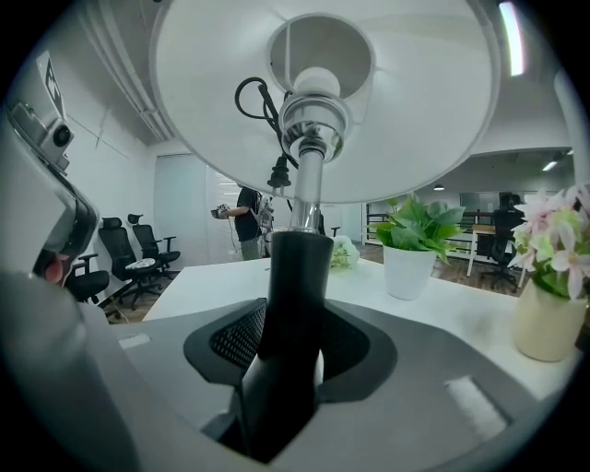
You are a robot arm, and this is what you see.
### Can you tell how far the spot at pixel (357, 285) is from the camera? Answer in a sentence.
The spot at pixel (357, 285) is at a depth of 0.28 m.

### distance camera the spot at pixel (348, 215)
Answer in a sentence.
From where the picture was taken, the spot at pixel (348, 215) is about 3.76 m away.

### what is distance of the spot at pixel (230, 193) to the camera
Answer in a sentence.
Seen from the camera, the spot at pixel (230, 193) lies at a depth of 2.50 m.

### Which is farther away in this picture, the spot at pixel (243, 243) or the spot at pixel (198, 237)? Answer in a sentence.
In this photo, of the spot at pixel (243, 243) and the spot at pixel (198, 237), the more distant one is the spot at pixel (198, 237).

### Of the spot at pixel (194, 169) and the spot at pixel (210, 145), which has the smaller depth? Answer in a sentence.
When the spot at pixel (194, 169) and the spot at pixel (210, 145) are compared by distance to the camera, the closer is the spot at pixel (210, 145).

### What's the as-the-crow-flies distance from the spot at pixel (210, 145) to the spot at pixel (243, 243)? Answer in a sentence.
The segment joining the spot at pixel (210, 145) and the spot at pixel (243, 243) has a length of 1.49 m.

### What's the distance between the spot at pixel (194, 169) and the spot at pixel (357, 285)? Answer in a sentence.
The spot at pixel (194, 169) and the spot at pixel (357, 285) sit about 3.09 m from each other.

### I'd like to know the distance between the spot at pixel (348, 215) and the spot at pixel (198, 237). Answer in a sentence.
In the real scene, the spot at pixel (348, 215) and the spot at pixel (198, 237) are separated by 3.64 m, point to point.

